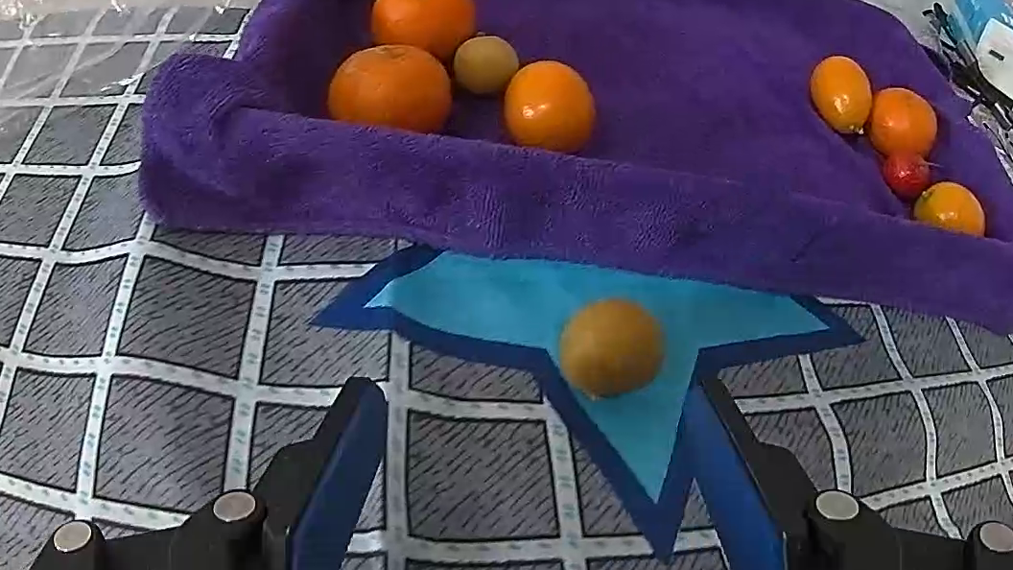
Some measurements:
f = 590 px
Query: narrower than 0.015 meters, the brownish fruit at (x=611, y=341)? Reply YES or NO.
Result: NO
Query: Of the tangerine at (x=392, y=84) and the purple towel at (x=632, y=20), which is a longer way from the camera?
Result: The purple towel is more distant.
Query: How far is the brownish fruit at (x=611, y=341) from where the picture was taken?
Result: Its depth is about 14.4 centimeters.
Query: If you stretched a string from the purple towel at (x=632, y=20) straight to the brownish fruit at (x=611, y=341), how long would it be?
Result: About 19.9 centimeters apart.
